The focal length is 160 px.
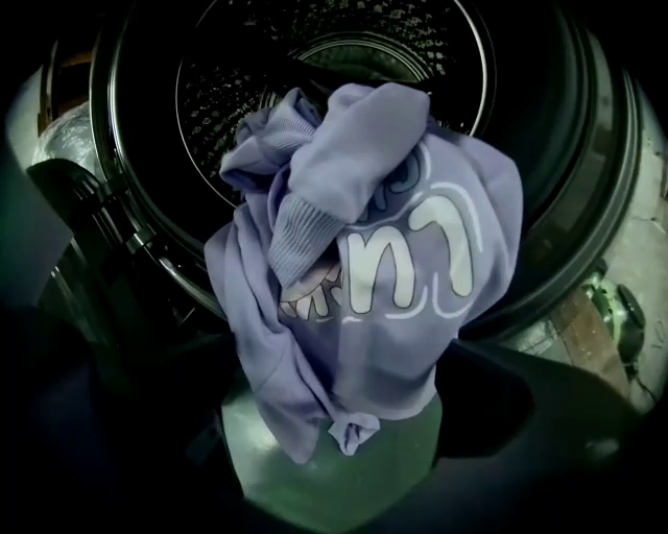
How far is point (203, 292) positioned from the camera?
0.164m

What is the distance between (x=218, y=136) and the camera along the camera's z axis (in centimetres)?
25.4

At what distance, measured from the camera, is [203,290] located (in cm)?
16.4

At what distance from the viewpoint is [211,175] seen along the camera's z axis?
0.258 m
